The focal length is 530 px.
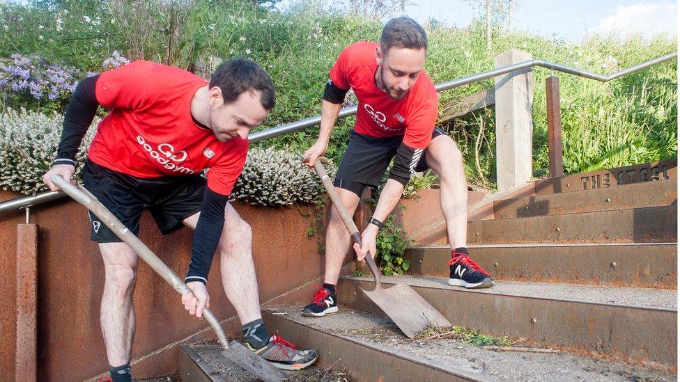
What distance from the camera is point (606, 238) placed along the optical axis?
2889 mm

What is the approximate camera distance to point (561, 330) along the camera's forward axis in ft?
6.59

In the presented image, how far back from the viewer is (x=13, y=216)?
274cm

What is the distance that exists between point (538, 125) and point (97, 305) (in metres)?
4.30

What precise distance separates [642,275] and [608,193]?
3.95ft

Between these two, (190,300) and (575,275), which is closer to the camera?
(190,300)

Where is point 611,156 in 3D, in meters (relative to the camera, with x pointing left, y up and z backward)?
(-2.54, 0.33, -4.96)

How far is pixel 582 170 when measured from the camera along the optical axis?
197 inches

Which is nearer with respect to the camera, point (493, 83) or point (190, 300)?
point (190, 300)

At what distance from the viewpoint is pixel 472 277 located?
254 centimetres

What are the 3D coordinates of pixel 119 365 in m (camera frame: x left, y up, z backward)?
(0.97, -0.77, -2.32)

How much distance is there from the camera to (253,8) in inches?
315

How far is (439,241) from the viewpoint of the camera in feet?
13.1

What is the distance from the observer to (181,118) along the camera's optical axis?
229 cm

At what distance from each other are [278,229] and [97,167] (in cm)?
136

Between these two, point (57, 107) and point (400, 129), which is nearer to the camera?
point (400, 129)

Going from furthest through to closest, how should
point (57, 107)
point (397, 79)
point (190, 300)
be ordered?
point (57, 107) > point (397, 79) > point (190, 300)

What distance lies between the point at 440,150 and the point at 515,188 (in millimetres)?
1755

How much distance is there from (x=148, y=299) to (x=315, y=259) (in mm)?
1115

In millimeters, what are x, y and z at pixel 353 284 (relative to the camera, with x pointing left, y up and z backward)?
(-84, -575, -3262)

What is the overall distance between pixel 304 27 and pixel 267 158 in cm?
411

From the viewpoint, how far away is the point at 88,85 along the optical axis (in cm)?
228

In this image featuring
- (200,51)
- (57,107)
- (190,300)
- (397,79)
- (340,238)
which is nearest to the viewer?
(190,300)
